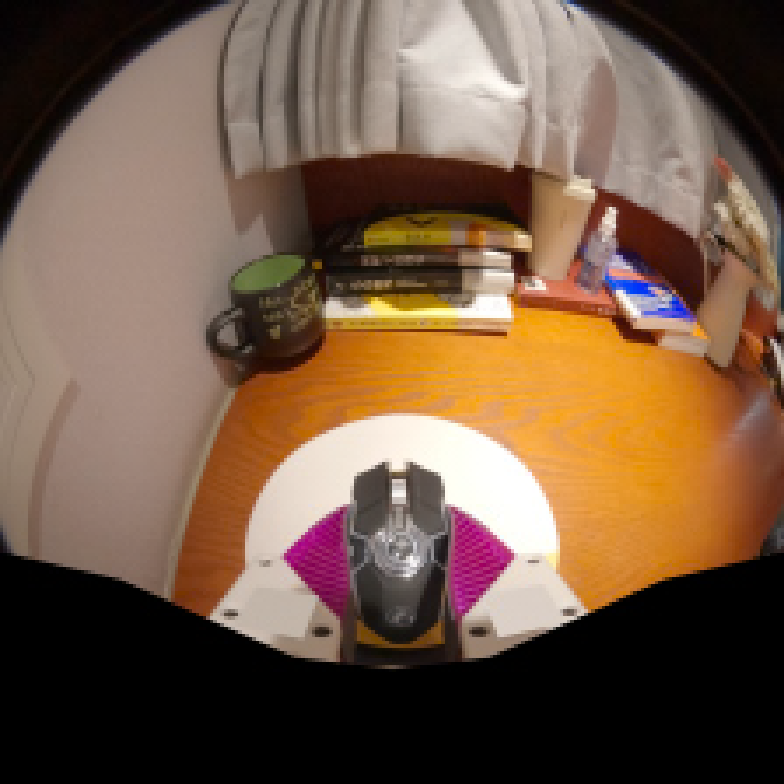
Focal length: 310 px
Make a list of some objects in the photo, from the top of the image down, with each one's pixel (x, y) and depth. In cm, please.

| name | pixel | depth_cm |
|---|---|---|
| white paper cup | [561, 211] | 28.7 |
| book | [390, 225] | 34.1 |
| clear spray bottle | [603, 243] | 29.0 |
| book | [327, 257] | 33.9 |
| book | [397, 278] | 33.1 |
| book | [561, 295] | 34.7 |
| black mug | [278, 299] | 24.8 |
| book | [425, 313] | 32.6 |
| white round plate | [484, 481] | 21.9 |

